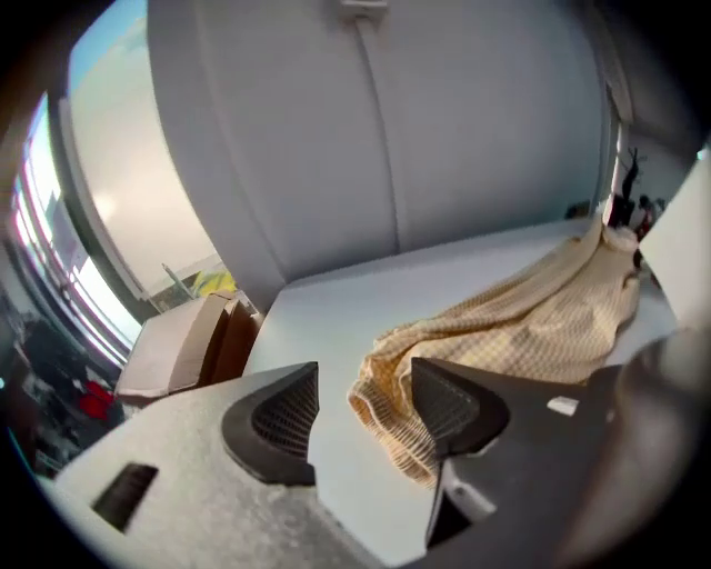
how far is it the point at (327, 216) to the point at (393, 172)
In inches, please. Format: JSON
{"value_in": 6.0}
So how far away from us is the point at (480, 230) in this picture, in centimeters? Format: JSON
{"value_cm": 37.9}
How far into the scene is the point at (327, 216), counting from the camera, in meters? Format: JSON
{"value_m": 0.301}
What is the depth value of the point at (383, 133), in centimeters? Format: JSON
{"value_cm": 23.8}
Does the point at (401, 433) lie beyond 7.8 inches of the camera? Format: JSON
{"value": false}
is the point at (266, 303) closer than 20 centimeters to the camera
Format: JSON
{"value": false}
